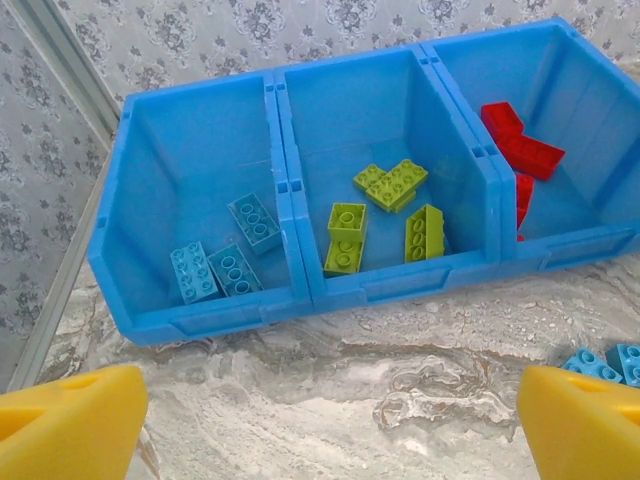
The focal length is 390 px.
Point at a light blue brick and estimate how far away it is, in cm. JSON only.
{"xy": [254, 220], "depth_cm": 41.0}
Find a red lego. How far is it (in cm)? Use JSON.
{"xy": [501, 120], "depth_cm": 45.0}
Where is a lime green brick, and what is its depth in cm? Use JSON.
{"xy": [425, 225], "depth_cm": 36.9}
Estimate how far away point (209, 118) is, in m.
0.419
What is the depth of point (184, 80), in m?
0.557
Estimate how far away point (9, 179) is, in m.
0.420
